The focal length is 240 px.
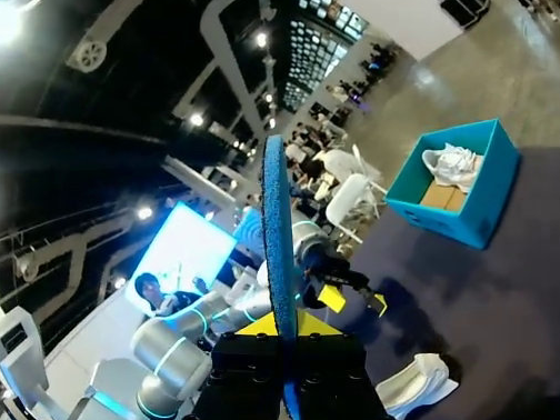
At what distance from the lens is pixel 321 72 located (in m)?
6.617

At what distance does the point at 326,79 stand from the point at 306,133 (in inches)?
80.23

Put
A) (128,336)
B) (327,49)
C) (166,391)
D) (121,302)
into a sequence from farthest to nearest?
(327,49) → (121,302) → (128,336) → (166,391)

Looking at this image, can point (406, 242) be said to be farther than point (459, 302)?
Yes

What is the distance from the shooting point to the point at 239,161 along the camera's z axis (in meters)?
7.166

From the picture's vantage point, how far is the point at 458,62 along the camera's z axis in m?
2.375

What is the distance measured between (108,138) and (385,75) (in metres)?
7.673

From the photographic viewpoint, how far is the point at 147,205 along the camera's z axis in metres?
6.006

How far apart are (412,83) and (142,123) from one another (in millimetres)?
6131

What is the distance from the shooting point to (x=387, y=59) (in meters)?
5.460

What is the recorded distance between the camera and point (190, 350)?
410 mm

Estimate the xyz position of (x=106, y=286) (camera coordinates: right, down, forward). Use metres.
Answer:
(-5.029, 2.070, 5.083)

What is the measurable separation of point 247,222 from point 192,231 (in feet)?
4.768

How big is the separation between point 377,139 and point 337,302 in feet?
14.438

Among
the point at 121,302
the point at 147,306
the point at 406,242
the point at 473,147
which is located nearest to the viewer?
the point at 473,147

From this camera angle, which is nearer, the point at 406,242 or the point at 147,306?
the point at 406,242

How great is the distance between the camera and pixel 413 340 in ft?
1.410

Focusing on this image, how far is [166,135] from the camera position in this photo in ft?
18.574

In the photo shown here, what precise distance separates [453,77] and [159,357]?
417.2 cm

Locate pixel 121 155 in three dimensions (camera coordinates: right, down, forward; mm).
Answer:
(-3803, -1373, 4582)

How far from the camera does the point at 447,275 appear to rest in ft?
1.508

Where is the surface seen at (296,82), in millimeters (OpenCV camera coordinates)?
(493, -4257, 6982)

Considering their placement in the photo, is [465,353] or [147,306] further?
[147,306]
